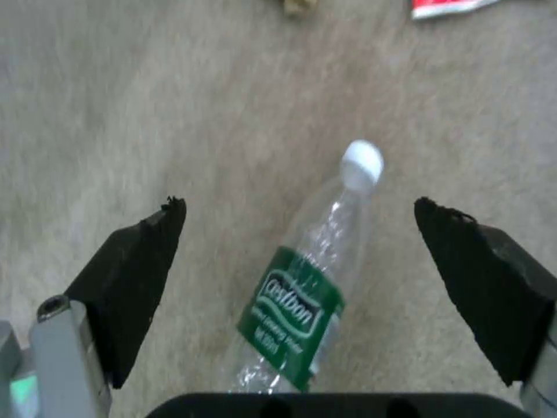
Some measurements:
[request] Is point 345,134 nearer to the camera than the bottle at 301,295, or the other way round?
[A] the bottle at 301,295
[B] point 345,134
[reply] A
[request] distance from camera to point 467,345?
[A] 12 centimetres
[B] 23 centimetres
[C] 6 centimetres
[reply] B
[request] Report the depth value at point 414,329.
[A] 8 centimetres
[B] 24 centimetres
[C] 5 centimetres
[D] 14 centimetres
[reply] B
